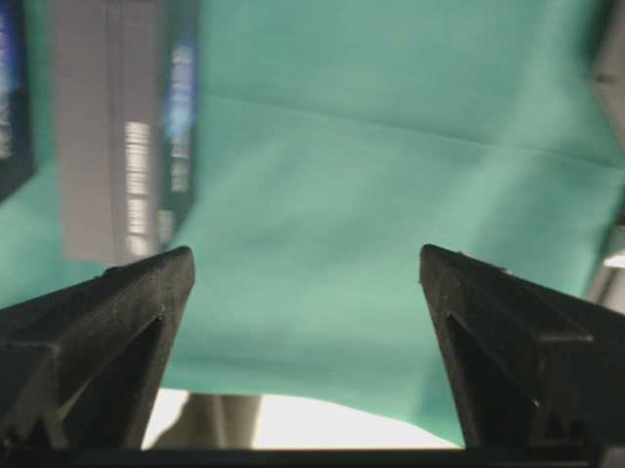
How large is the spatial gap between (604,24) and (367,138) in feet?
0.482

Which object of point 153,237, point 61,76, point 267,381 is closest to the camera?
point 61,76

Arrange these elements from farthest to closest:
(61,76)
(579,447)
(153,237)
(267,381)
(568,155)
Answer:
(267,381), (568,155), (153,237), (61,76), (579,447)

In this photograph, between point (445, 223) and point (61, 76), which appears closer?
point (61, 76)

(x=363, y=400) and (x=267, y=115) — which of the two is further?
(x=363, y=400)

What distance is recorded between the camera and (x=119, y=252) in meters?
0.343

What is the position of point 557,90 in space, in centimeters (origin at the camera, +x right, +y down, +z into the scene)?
(14.6, -8.9, 37.3)

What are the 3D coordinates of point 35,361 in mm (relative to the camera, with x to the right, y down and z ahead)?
(-38, 17, 88)

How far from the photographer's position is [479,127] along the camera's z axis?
387 mm

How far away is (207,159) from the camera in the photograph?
413mm

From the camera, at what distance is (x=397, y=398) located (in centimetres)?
48.7

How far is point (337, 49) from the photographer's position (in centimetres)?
37.4

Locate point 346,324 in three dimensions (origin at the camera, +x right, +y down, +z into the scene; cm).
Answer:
(2.7, 6.0, 46.1)

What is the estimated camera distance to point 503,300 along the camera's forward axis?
0.357 feet

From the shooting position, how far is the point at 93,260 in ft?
1.140

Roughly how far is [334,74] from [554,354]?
31.5 cm

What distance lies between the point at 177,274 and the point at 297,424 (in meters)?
0.385

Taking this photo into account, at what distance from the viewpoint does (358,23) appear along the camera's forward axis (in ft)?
1.203

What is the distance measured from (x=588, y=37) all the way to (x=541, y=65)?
1.12 inches

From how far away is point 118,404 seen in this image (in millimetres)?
122

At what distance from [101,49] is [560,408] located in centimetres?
27.0
